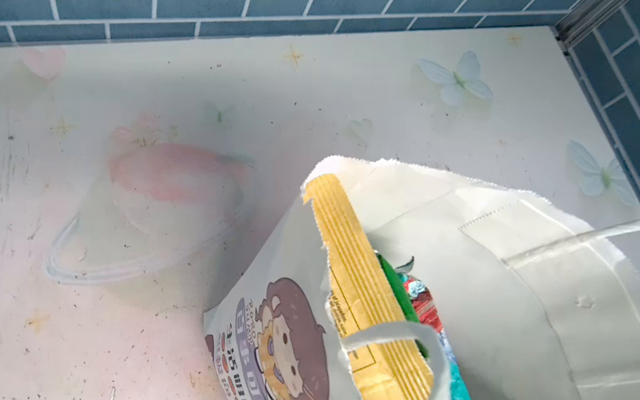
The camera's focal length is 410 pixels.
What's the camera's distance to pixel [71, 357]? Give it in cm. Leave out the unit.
34.8

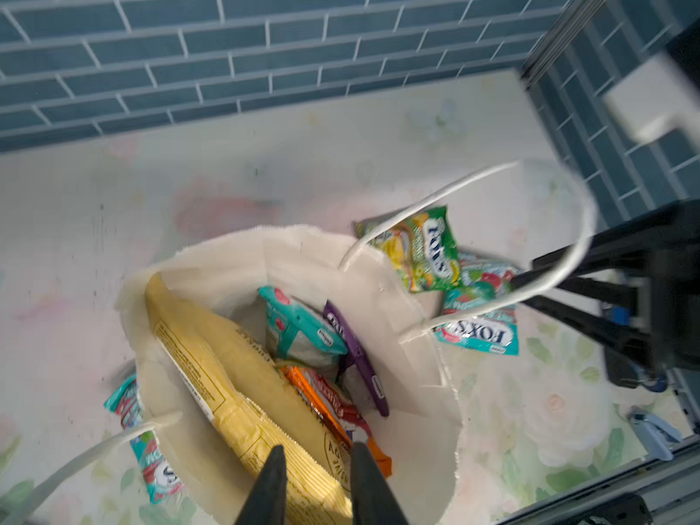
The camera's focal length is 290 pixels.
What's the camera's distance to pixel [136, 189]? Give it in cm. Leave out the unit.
46.7

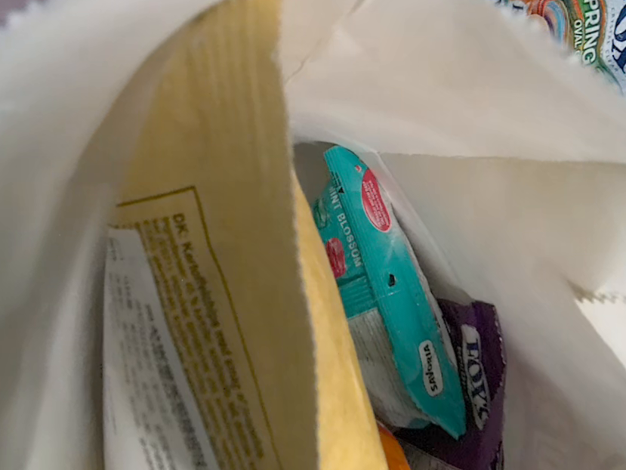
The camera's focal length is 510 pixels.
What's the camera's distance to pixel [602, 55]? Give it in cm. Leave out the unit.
31.2

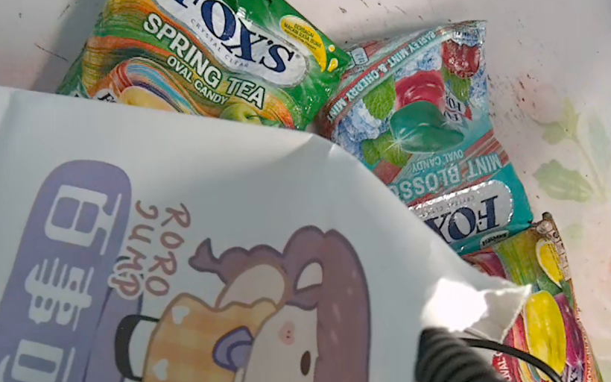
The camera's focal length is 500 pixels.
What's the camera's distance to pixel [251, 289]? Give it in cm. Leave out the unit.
11.4

